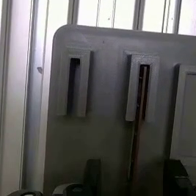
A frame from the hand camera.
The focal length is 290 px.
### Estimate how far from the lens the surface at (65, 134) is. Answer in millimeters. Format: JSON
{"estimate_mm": 174}

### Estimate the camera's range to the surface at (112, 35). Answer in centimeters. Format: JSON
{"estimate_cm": 17}

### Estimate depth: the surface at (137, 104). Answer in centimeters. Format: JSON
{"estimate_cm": 16}

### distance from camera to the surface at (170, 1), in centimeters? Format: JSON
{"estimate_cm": 17}

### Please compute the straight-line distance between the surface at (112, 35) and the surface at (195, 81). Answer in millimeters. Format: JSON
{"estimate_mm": 54}

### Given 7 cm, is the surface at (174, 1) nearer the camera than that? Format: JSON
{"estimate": false}

